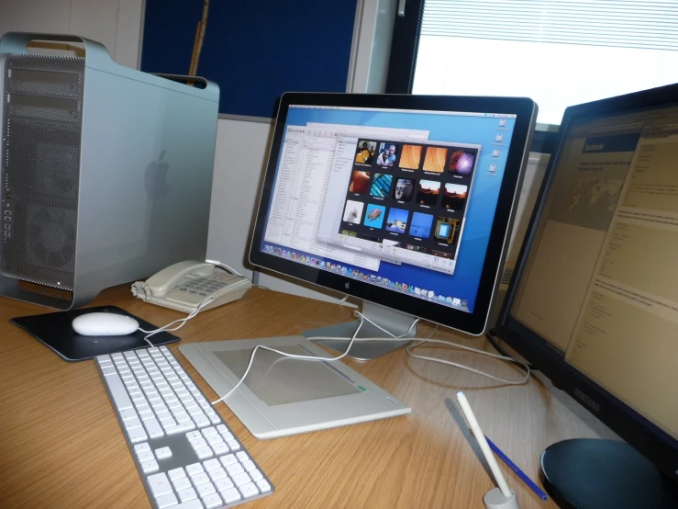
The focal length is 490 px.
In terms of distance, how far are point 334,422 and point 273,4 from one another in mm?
1151

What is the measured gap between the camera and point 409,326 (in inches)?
36.4

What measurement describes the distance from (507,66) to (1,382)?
135cm

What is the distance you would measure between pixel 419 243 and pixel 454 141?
0.17 metres

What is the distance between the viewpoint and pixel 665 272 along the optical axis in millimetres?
482

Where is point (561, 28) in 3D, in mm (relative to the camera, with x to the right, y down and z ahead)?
(596, -602, 1302)

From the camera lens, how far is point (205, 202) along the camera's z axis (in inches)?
45.5

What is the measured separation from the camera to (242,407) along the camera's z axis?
1.92ft

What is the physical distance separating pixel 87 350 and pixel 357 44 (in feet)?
3.16

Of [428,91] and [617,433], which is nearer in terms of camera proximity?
[617,433]

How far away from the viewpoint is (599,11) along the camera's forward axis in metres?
1.27

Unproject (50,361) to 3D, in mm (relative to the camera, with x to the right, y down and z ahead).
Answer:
(-393, 145, 662)

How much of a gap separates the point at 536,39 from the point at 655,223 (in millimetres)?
1011

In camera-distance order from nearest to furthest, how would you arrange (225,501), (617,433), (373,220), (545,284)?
(225,501), (617,433), (545,284), (373,220)

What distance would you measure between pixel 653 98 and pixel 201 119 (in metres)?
0.85

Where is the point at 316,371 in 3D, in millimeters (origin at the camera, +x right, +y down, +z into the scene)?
(-34, 172, 716)

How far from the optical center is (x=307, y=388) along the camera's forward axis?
0.66 metres

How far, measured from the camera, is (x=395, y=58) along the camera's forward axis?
1.40 m

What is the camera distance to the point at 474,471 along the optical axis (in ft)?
1.76

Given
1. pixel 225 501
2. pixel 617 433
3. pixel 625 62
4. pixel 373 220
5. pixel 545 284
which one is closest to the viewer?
pixel 225 501

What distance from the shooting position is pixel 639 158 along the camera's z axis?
56cm

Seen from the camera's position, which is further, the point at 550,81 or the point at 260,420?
the point at 550,81
